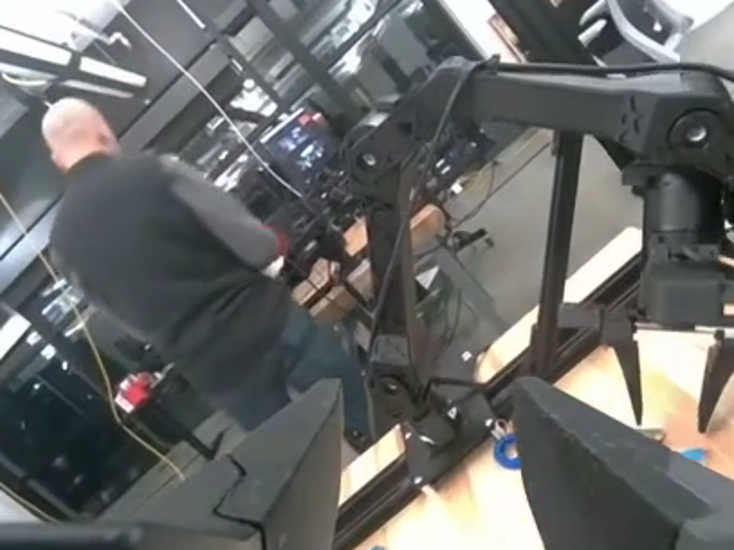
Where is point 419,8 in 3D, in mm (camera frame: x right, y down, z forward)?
(333, -1684, 3751)

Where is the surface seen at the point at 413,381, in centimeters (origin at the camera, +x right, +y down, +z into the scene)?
(5.2, 11.8, 64.3)

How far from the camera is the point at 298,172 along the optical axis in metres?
3.49

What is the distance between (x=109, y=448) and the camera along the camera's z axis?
4.64 metres

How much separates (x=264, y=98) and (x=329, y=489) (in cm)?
405.9

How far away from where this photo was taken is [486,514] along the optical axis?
22.73 inches

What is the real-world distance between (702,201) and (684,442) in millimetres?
196

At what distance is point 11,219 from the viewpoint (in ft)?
14.15

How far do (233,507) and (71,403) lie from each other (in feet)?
16.93

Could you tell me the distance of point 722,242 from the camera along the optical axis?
441mm

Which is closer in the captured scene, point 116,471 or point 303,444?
point 303,444

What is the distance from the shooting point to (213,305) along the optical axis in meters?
1.31

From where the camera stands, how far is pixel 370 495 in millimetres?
760

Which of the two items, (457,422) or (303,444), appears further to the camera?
(457,422)

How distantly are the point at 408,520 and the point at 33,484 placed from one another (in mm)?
4918

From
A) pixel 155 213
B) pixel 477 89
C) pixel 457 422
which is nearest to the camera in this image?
pixel 477 89

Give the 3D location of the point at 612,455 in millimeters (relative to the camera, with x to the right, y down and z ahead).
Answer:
(31, 23, 72)

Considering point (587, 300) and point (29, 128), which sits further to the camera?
point (29, 128)

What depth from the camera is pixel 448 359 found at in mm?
808

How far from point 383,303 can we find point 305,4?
3.48 metres

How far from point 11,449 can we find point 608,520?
543.0cm

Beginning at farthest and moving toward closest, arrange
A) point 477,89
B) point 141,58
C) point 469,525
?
point 141,58 → point 469,525 → point 477,89

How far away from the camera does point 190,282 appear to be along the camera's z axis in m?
1.31
